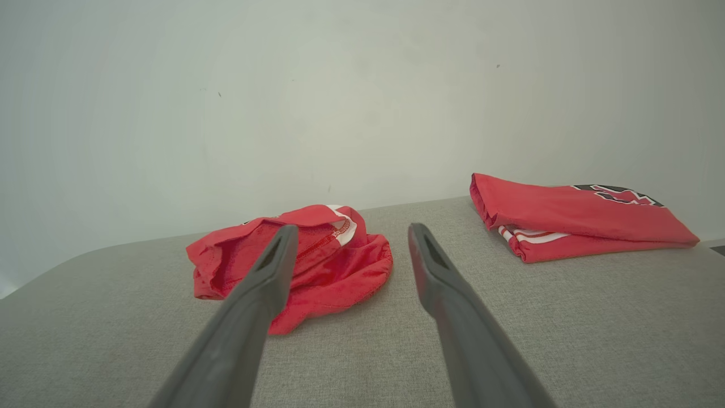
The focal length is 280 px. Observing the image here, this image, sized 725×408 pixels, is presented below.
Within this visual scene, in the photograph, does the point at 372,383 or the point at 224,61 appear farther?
the point at 224,61

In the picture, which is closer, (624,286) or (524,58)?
(624,286)

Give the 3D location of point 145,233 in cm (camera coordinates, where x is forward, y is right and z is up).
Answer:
(73.3, -58.4, -2.3)

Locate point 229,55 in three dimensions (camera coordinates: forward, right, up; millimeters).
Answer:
(555, -272, 342)

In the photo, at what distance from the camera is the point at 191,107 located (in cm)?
59.9

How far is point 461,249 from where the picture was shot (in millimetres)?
326

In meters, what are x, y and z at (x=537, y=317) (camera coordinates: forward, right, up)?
(0.229, 0.144, -0.077)

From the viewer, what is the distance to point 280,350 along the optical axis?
240 mm

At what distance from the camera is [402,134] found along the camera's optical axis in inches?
23.53

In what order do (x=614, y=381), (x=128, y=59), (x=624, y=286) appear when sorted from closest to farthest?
(x=614, y=381)
(x=624, y=286)
(x=128, y=59)

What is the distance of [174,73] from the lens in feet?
1.882

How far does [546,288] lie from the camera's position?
25.3 centimetres

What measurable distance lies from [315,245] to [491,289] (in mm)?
172

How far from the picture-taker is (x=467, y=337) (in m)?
0.065

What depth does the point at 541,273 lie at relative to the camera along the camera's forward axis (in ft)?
0.888

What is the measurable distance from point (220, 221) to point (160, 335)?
0.475 metres

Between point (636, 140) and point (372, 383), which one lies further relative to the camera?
point (636, 140)

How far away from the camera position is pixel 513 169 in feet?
2.010

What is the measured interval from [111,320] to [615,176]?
91.9cm

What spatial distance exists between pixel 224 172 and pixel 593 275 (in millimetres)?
697

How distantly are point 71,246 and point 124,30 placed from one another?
2.041 feet

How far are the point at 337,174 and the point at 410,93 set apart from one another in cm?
23.0

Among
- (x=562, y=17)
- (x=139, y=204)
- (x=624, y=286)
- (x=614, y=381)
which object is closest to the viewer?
(x=614, y=381)
